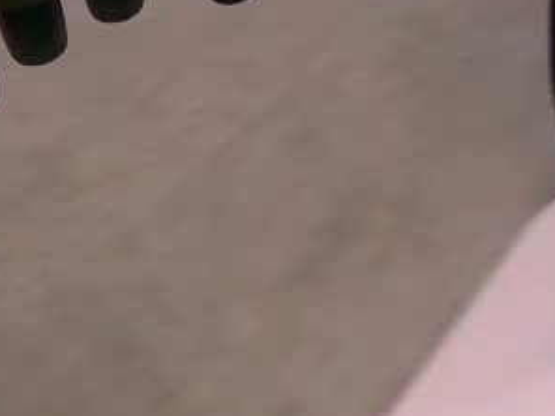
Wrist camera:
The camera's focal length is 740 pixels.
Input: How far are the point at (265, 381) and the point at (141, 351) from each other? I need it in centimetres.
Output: About 12.0 centimetres
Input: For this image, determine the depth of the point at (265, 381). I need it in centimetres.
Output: About 66.9 centimetres
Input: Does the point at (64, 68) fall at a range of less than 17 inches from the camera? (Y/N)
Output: N
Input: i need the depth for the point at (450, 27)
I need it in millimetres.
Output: About 967 millimetres
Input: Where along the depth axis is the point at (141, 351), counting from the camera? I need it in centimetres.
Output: About 62.7 centimetres
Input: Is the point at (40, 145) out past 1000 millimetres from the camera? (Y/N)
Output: N
